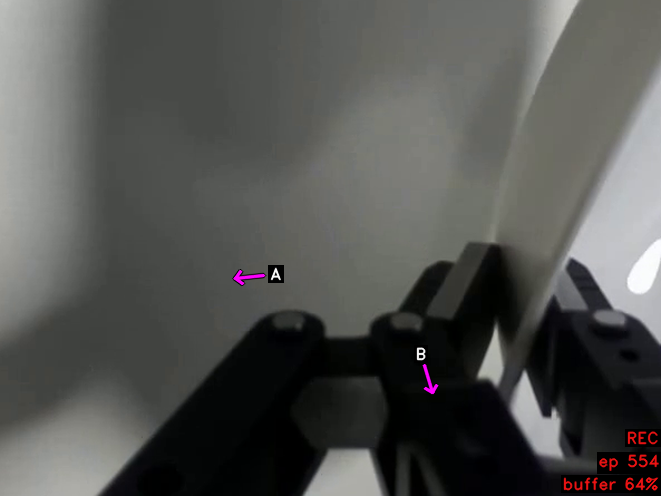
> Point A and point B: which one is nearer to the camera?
point B
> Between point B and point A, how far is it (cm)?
7.2
